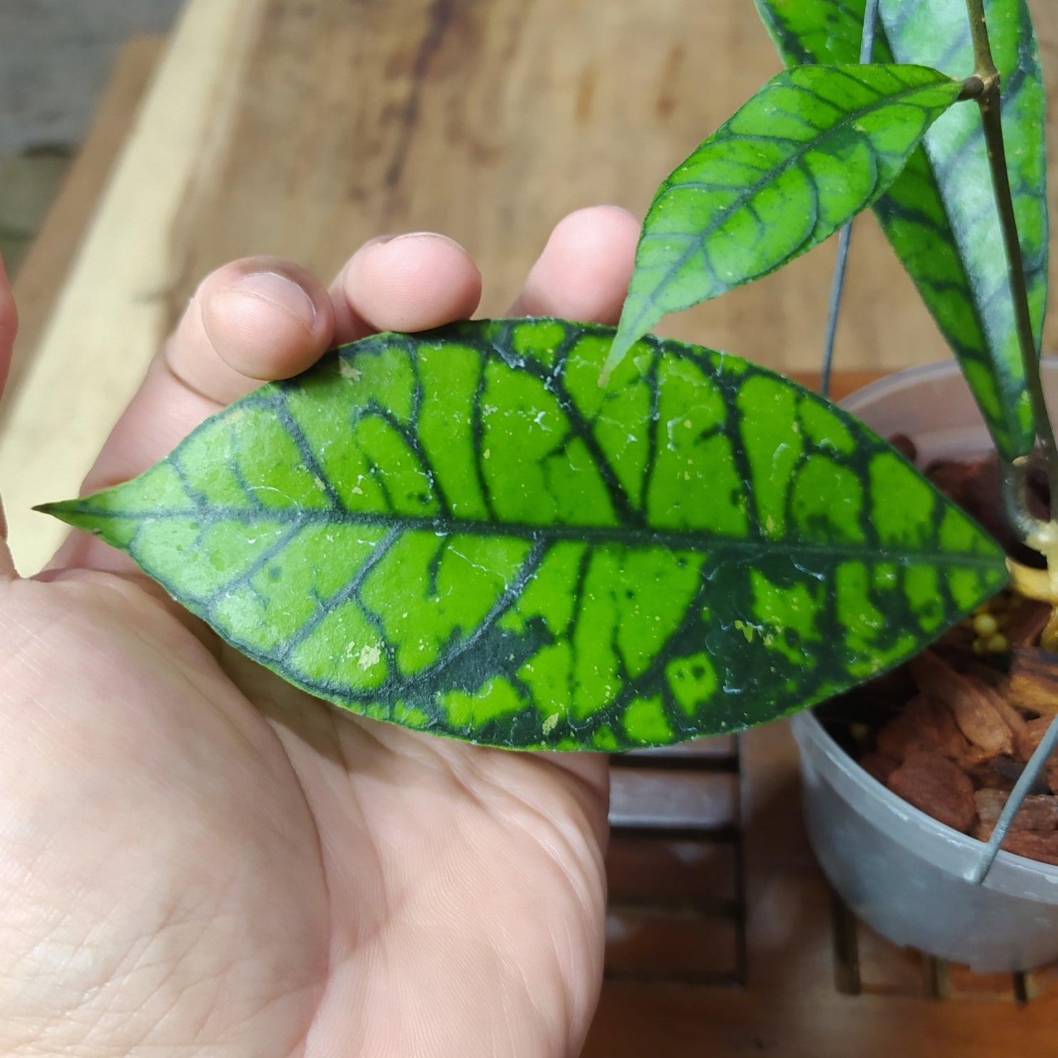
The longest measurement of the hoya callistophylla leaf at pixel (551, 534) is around 14 cm.
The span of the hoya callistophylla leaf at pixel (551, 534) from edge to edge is 6 cm.
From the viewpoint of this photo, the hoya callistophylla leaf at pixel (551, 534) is 21 cm away.
